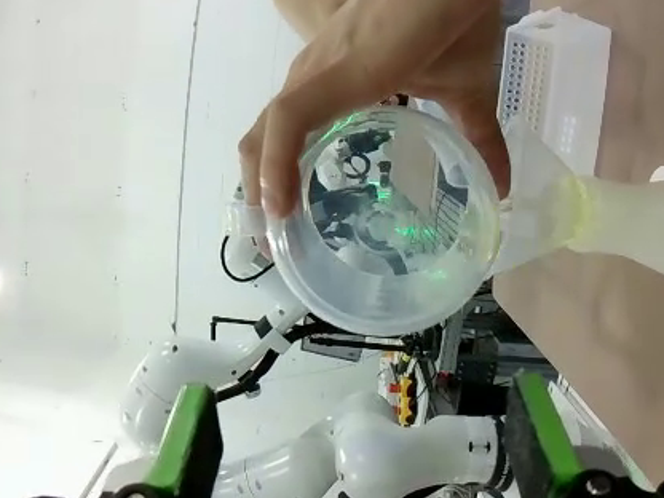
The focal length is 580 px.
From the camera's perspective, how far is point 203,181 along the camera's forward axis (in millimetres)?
4063

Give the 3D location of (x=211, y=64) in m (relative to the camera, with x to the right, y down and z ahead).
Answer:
(-0.849, -1.293, 3.855)

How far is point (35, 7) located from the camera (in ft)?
11.875

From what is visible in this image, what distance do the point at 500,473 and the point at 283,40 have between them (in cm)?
356.9

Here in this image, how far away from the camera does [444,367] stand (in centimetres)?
197.1

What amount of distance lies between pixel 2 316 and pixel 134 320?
3.801ft

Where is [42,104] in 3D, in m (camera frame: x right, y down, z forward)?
(-2.138, -1.060, 3.799)

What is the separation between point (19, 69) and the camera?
12.192 ft

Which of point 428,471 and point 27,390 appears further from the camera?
point 27,390

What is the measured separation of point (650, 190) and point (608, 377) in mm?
318

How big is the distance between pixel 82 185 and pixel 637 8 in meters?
4.079

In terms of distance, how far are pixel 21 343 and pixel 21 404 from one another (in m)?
0.785

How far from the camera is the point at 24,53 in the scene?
12.118 feet

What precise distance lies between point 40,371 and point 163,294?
3.718 feet

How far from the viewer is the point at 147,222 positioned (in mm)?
4106

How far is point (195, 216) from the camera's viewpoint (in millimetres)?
4124

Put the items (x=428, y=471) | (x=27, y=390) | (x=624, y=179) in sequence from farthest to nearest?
(x=27, y=390), (x=428, y=471), (x=624, y=179)

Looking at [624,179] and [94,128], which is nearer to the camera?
[624,179]

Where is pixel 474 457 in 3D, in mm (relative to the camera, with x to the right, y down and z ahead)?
(216, 316, 818)

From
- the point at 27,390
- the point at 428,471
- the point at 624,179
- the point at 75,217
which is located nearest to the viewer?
the point at 624,179

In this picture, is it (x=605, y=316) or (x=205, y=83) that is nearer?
(x=605, y=316)

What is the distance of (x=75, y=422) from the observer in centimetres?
348.9

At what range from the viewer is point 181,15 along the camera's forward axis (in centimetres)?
375.5
